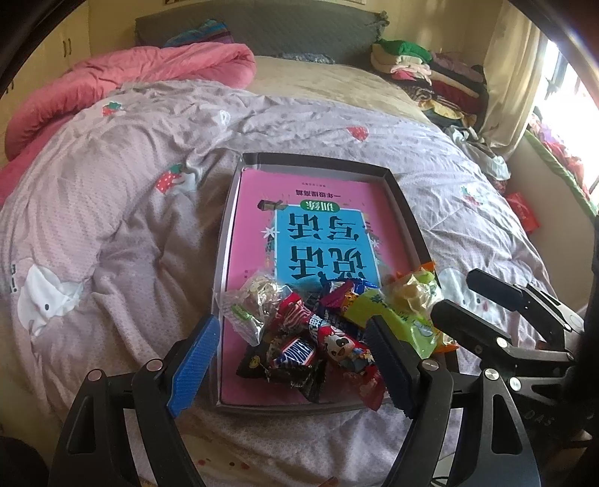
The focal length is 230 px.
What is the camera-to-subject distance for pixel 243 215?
10.50 inches

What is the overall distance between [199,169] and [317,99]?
53.8 cm

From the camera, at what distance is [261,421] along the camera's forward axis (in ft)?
0.480

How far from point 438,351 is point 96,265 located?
39.3 centimetres

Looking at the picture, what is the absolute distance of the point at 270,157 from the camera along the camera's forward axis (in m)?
0.304

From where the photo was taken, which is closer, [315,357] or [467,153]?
[315,357]

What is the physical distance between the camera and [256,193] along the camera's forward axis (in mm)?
287

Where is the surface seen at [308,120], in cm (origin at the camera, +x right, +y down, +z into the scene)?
(3.0, -31.1, 46.2)

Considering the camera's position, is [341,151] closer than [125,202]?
No

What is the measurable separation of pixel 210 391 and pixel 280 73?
3.933 ft

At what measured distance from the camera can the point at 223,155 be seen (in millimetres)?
316

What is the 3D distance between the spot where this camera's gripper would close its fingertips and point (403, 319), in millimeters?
82

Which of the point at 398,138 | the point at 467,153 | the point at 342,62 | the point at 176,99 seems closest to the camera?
the point at 176,99

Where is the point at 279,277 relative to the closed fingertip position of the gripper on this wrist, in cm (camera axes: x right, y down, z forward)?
(-1.5, -1.4, 10.0)

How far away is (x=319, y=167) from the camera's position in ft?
1.046

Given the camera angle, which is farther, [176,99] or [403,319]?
[176,99]

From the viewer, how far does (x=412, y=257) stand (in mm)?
260

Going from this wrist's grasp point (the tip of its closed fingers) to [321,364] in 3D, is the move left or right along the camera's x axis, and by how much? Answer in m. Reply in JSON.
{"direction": "right", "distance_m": 0.022}

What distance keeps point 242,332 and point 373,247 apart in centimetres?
18.0

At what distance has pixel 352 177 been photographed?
326mm

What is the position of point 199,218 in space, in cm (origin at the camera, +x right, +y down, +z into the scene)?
(-11.3, -4.5, 25.4)

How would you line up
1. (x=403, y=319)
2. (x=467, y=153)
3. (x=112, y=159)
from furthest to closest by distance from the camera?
(x=467, y=153)
(x=112, y=159)
(x=403, y=319)

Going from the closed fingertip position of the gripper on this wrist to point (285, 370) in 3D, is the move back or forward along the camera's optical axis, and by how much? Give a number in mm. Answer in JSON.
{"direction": "forward", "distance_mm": 26}

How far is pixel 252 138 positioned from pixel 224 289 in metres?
0.298

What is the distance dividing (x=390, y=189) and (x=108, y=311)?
39.0 cm

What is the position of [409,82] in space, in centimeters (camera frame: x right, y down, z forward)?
(79.0, -119.7, 111.2)

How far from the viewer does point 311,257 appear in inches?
9.70
